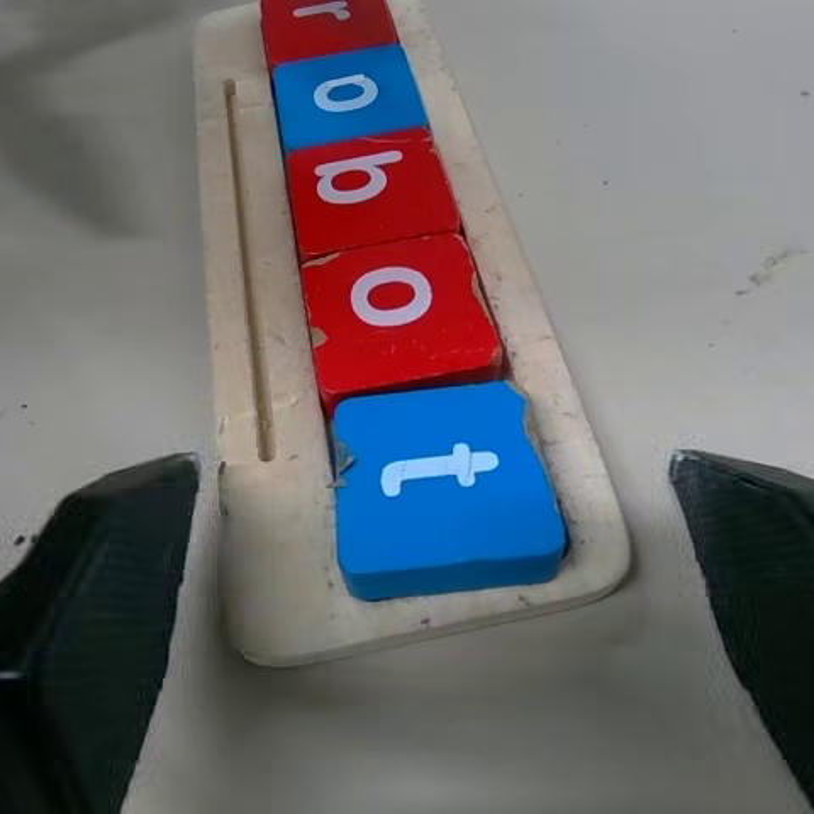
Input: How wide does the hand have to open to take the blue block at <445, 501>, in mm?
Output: 30 millimetres wide.
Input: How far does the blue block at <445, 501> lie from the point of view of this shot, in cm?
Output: Roughly 9.6 centimetres from the viewpoint.
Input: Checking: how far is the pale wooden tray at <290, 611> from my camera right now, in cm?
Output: 9.8 centimetres or so.
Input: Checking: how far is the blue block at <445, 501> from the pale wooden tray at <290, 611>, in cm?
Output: Just about 2.8 centimetres.
